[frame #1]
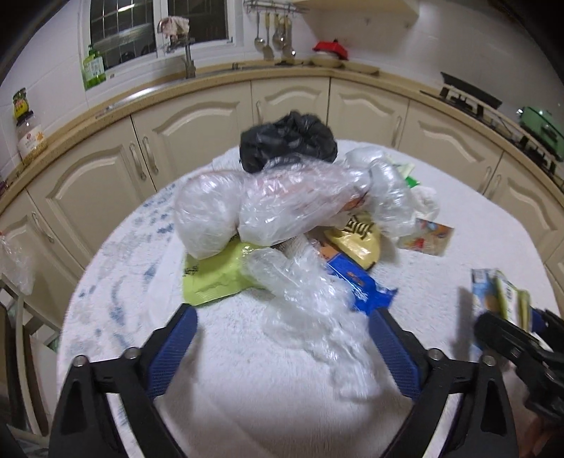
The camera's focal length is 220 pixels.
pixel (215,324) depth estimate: 7 in
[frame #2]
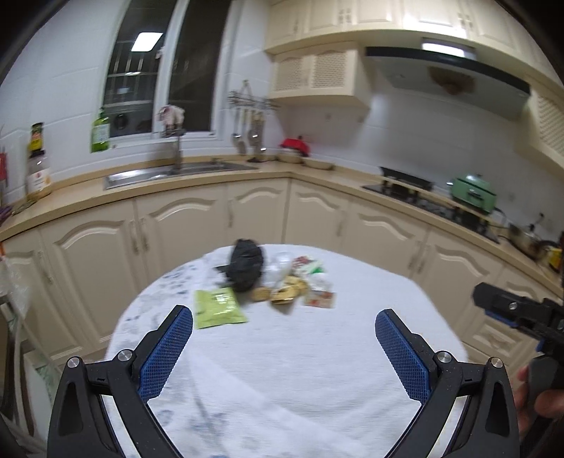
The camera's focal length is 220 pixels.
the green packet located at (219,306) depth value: 13 in
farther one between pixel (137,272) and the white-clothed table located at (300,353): pixel (137,272)
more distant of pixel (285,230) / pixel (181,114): pixel (285,230)
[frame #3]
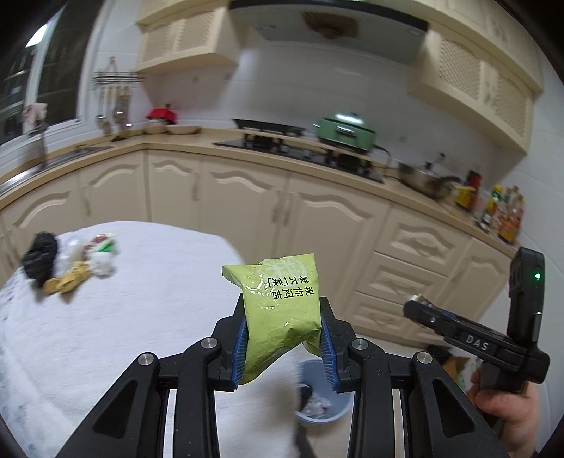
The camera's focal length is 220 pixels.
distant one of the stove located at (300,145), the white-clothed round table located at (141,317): the stove
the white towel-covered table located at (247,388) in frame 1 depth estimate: 5 in
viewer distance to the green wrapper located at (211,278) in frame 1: 7 in
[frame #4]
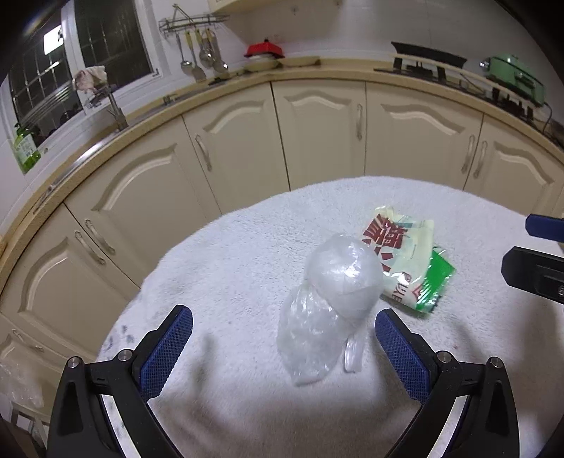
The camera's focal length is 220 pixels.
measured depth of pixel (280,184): 46 in
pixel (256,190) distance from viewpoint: 41 in
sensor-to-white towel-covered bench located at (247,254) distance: 9 in
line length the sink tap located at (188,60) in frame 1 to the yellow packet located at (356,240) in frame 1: 45 in
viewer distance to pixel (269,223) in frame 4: 10 in
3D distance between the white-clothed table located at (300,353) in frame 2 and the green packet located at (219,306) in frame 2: 5 in
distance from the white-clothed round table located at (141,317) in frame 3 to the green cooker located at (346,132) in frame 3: 36 in
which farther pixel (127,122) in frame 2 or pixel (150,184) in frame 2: pixel (127,122) in frame 2
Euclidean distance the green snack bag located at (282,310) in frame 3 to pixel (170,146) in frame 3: 45 in
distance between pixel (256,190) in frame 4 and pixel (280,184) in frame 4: 7 in
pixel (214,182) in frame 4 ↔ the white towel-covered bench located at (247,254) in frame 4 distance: 27 in
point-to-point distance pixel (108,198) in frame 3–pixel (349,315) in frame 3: 54 in
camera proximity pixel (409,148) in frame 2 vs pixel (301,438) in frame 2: pixel (301,438) in frame 2
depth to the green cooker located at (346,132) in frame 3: 32 in
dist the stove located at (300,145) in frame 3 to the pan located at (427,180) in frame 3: 25 in
